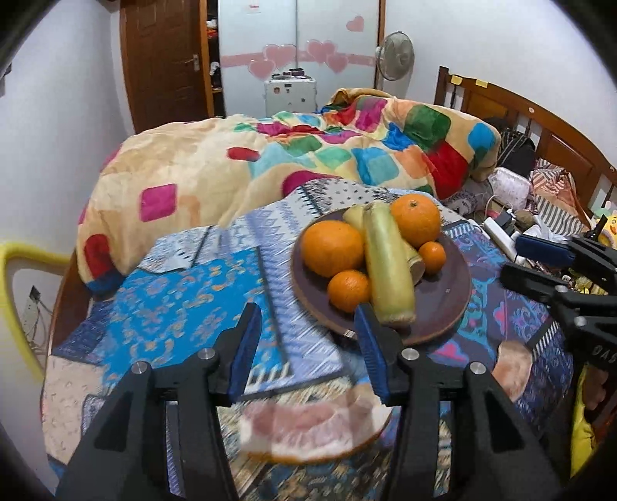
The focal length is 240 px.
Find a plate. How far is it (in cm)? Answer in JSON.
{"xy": [442, 296], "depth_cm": 21.0}
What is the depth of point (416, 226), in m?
0.23
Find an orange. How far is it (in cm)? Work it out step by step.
Location: (348, 288)
Edge pixels: (331, 302), (367, 277)
Span in the image = √((367 - 331)² + (302 - 277)²) = 44 px
Physical span ≈ 3.6 cm
Distance from the camera = focal length · physical span / span in the image = 240 · 3.6 / 44 = 19.6 cm
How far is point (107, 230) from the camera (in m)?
0.40
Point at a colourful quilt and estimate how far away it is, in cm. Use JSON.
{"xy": [172, 178], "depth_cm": 45.0}
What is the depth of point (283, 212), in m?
0.41
